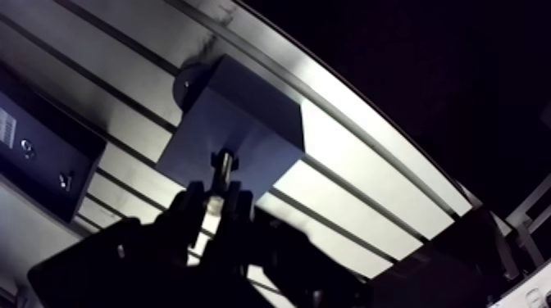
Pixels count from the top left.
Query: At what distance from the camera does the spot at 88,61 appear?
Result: 23.3 cm
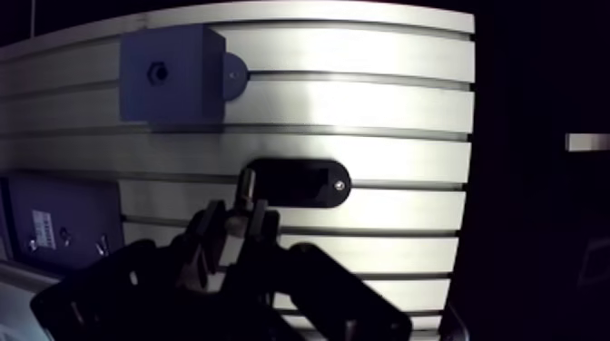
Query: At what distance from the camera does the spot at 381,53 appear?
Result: 29.9 cm
